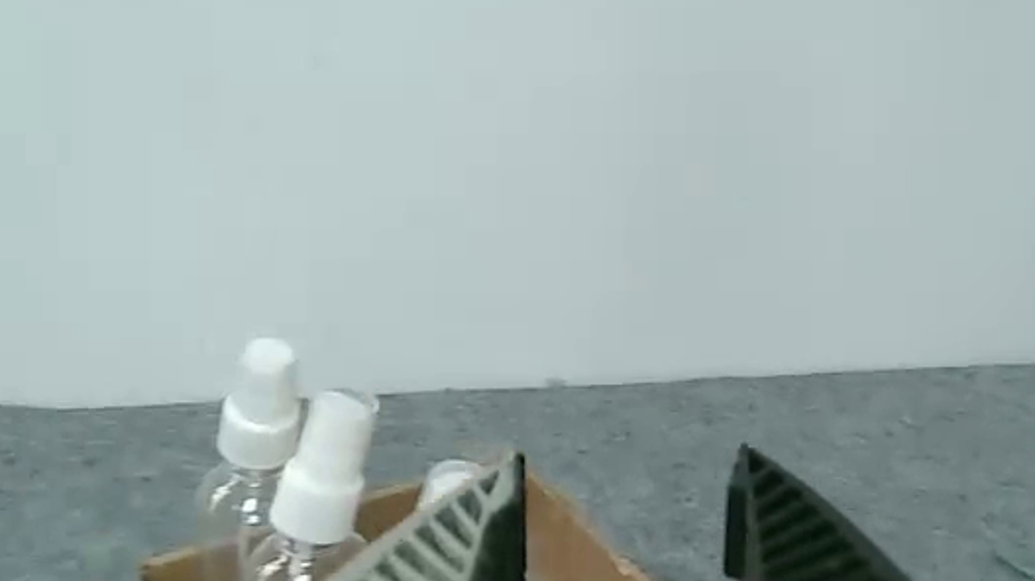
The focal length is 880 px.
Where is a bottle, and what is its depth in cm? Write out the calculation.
Location: (258, 430)
Endpoints: (197, 496), (268, 516)
Size in the image = √((268 - 197)² + (516 - 496)²) = 74 px
Physical size ≈ 2.4 cm
Distance from the camera = focal length × physical size / size in the image = 880 × 2.4 / 74 = 28.5 cm
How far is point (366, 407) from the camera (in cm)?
25.6
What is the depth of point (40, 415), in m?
0.470
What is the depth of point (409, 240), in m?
0.512
